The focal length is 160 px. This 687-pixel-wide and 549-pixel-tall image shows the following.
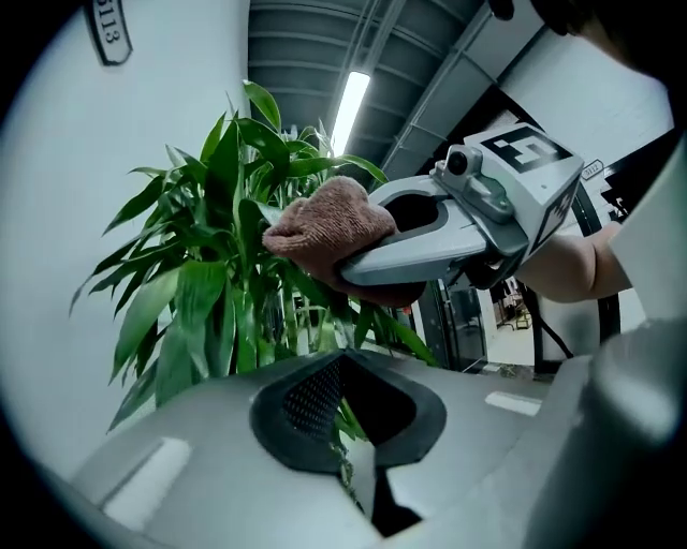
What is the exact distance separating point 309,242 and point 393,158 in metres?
2.360

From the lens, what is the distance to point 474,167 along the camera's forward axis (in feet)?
0.284

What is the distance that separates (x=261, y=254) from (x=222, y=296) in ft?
0.416

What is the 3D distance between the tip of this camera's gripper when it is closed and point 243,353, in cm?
11.4

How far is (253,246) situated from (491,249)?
0.293m

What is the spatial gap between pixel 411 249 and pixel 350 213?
0.046 m

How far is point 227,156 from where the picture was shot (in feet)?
0.539

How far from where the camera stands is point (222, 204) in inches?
8.39

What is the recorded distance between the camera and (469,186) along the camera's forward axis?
0.091 metres

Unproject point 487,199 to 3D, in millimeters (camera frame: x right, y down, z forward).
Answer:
(97, -48, 82)

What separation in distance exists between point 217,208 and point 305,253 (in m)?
0.248

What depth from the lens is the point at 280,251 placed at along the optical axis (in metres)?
0.072

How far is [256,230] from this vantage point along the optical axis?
0.788 feet

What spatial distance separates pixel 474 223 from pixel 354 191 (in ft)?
0.280

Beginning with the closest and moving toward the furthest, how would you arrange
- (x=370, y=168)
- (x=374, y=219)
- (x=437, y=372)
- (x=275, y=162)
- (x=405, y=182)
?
1. (x=437, y=372)
2. (x=374, y=219)
3. (x=405, y=182)
4. (x=275, y=162)
5. (x=370, y=168)

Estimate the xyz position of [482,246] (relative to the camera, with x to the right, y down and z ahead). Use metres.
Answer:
(0.087, -0.016, 0.083)

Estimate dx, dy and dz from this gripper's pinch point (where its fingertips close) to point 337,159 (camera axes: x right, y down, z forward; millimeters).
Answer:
(-17, -250, 141)

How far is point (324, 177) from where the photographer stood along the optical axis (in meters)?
0.295

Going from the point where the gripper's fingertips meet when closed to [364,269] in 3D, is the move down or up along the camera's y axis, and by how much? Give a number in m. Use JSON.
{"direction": "up", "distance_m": 0.054}

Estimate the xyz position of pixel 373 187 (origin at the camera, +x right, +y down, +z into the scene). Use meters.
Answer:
(0.484, -1.361, 2.426)

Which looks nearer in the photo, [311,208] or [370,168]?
[311,208]

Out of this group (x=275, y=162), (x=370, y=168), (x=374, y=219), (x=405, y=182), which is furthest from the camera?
(x=370, y=168)

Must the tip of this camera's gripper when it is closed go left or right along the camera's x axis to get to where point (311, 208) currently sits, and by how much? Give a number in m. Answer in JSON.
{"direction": "left", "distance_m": 0.022}

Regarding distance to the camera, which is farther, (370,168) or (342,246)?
(370,168)

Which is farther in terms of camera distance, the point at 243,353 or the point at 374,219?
the point at 243,353

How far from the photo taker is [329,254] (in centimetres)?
8.5

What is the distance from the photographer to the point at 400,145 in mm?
1603
